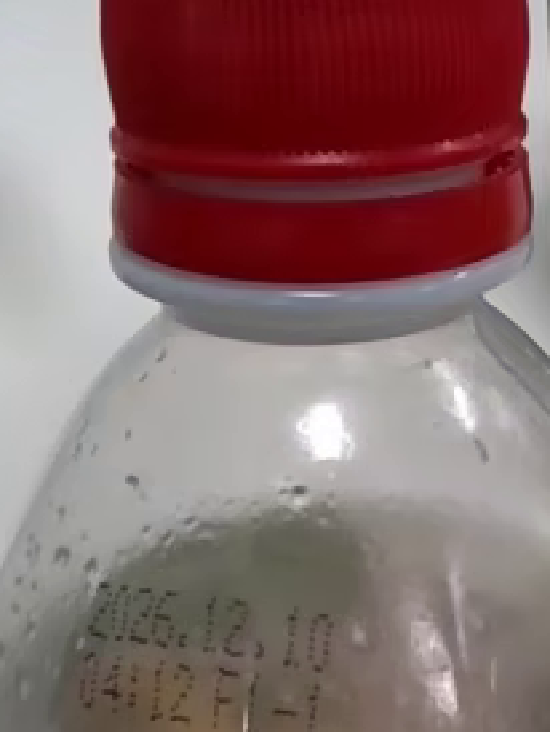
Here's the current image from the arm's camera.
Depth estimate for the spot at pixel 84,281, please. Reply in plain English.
Its depth is about 17.3 in.
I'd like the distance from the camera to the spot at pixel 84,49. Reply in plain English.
It's 26.4 in away.
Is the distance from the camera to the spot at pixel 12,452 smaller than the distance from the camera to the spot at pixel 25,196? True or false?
true
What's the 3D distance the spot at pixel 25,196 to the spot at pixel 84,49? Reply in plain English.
Just about 8.0 in.
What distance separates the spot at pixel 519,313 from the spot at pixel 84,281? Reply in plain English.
Around 7.0 in.
